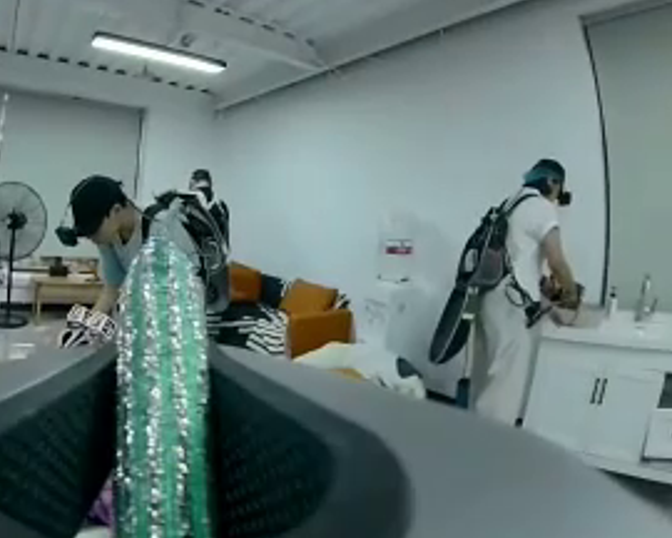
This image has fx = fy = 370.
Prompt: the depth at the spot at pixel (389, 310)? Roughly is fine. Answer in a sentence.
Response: Relative to the camera, the spot at pixel (389, 310) sits at a depth of 2.9m.

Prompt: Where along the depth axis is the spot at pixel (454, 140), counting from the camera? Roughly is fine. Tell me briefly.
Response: The camera depth at the spot at pixel (454, 140) is 2.9m.

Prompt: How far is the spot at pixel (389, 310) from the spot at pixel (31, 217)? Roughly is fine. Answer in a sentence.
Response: The vector from the spot at pixel (389, 310) to the spot at pixel (31, 217) has a length of 3.4m.

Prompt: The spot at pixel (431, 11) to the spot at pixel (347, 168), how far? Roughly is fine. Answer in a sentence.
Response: The straight-line distance between the spot at pixel (431, 11) and the spot at pixel (347, 168) is 1.5m.

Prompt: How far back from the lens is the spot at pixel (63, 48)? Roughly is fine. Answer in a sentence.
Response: In this image, the depth of the spot at pixel (63, 48) is roughly 2.7m.

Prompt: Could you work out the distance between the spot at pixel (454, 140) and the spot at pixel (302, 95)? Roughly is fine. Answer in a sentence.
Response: A string stretched from the spot at pixel (454, 140) to the spot at pixel (302, 95) would measure 1.7m.

